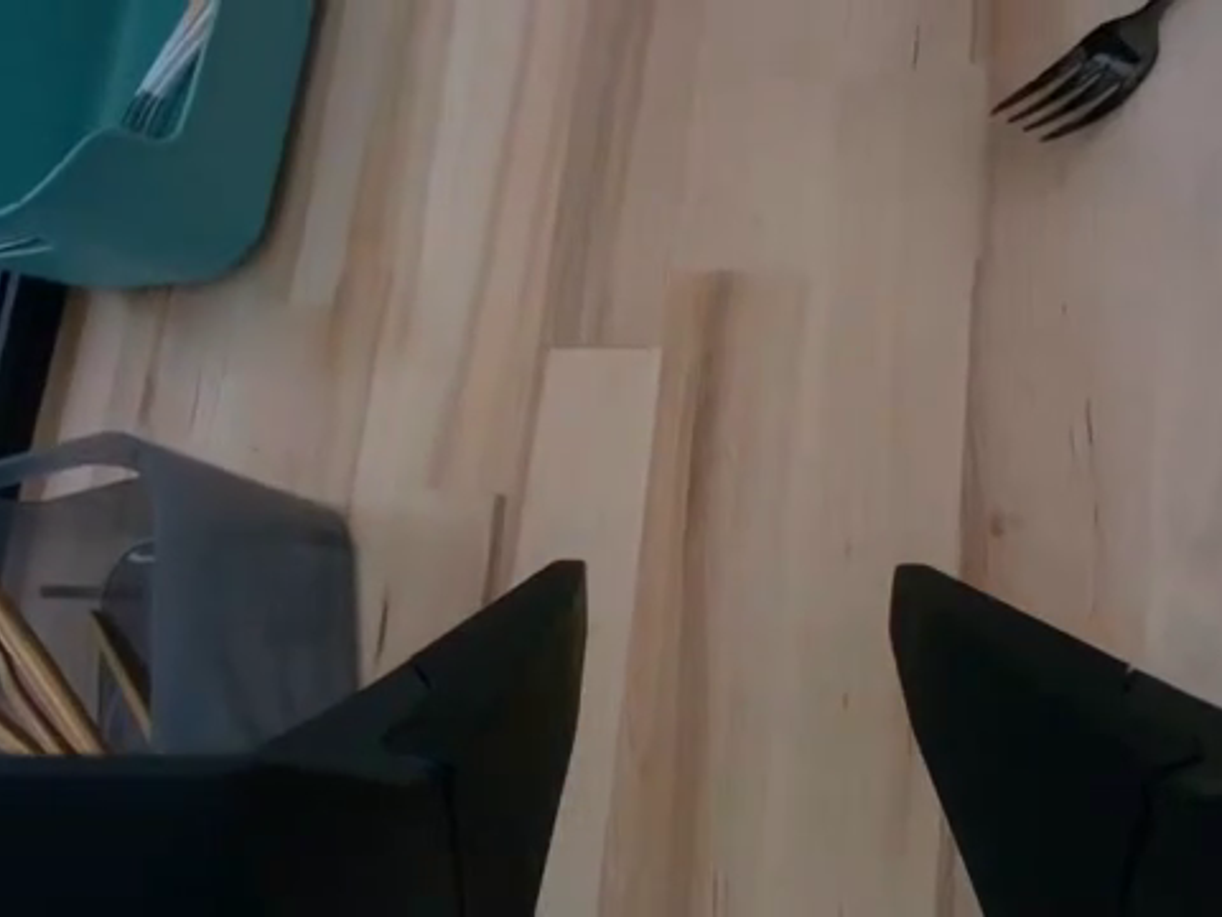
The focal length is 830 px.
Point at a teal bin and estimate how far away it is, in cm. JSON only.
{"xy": [108, 207], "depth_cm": 27.2}
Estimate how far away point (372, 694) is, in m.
0.068
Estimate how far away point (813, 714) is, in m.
0.227
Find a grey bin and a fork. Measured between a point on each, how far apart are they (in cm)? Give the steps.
Grey bin: at (210, 559), depth ≈ 22.9 cm
Fork: at (1098, 75), depth ≈ 23.1 cm
Offset across the image ≈ 28.4 cm
Depth offset = 23.1 − 22.9 = 0.2 cm
Straight-line distance = √(offset across the image² + depth offset²) = √(28.4² + 0.2²) = 28.4 cm
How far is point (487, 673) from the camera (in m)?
0.072
